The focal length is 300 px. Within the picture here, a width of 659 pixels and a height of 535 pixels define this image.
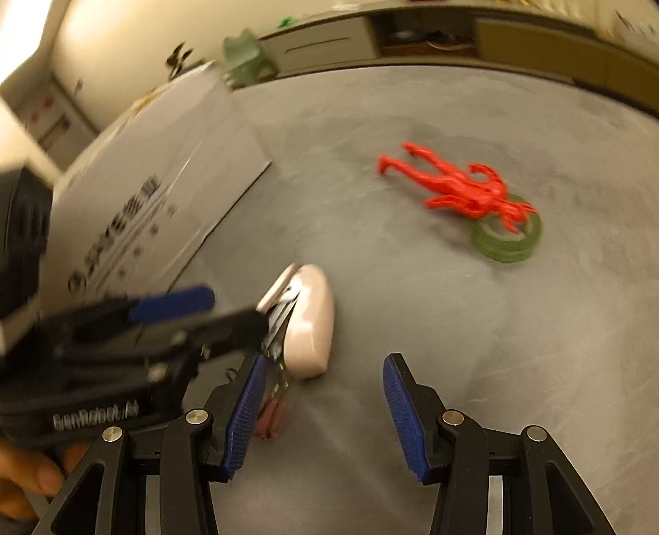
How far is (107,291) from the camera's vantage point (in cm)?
17.1

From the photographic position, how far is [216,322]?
0.390ft

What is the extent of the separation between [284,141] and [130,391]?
0.282m

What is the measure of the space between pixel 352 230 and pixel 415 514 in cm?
16.4

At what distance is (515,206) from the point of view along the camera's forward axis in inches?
5.07

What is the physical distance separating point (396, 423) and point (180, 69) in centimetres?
261.5

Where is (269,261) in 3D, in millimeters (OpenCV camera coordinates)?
(-41, -5, 199)

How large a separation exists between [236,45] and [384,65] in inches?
41.54

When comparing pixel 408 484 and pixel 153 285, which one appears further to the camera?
pixel 153 285

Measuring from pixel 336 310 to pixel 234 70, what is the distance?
6.320 ft

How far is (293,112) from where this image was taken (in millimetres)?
339

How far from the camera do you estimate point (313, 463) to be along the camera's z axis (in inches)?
4.59

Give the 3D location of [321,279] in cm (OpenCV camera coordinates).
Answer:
(-0.4, 0.6, 15.2)

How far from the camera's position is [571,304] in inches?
4.56

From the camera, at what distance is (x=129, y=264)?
0.598 ft

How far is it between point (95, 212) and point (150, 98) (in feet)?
0.704

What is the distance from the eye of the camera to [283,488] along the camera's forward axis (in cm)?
11.2

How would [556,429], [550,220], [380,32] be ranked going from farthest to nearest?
[380,32], [550,220], [556,429]

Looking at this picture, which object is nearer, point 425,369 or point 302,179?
point 425,369

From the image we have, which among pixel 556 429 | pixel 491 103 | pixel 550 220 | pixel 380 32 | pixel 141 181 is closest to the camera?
pixel 556 429

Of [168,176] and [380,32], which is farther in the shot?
[380,32]

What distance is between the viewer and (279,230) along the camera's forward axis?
0.701 ft

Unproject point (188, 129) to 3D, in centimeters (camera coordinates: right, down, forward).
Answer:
(-10.6, -10.7, 19.1)
